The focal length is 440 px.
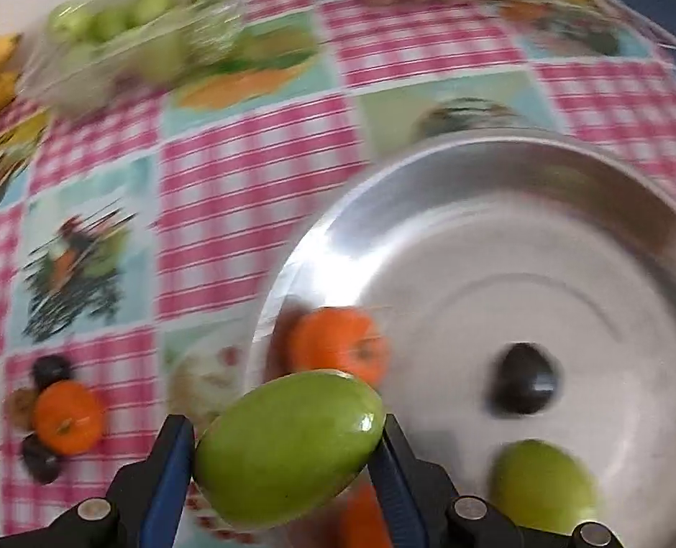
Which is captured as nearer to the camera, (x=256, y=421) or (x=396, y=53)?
(x=256, y=421)

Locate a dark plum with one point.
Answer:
(523, 380)

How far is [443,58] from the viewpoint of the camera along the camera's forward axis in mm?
258

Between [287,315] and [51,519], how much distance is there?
0.177 m

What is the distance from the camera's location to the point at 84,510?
6.5 cm

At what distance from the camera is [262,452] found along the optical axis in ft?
0.319

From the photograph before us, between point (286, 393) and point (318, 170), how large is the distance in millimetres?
158

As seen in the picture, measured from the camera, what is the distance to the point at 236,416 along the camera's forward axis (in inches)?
4.09

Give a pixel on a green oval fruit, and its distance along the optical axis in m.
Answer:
(290, 459), 0.097 m

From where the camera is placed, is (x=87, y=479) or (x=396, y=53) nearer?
(x=87, y=479)

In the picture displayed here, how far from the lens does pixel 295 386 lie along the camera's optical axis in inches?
4.18

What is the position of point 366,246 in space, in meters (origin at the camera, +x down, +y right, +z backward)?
(-0.012, 0.013, -0.201)

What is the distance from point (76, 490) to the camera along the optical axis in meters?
0.183

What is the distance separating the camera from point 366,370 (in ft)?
0.540

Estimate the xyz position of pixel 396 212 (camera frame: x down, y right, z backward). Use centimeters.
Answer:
(-2.8, 2.7, -20.1)

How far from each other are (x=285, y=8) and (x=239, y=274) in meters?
0.243

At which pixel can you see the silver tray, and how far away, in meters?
[638, 222], 0.180 meters

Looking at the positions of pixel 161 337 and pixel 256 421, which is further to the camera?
pixel 161 337

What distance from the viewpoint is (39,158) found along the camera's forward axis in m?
0.293

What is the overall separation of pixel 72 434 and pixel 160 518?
135 mm
